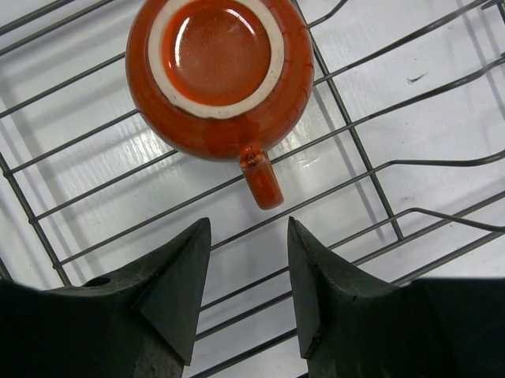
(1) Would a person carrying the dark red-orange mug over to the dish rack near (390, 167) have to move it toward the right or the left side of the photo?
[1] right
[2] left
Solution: 1
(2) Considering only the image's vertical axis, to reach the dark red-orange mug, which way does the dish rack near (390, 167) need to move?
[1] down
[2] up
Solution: 2
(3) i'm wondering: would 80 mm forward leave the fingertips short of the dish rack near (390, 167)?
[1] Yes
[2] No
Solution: 2
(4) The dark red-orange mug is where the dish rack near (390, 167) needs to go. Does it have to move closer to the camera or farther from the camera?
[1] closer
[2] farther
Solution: 1
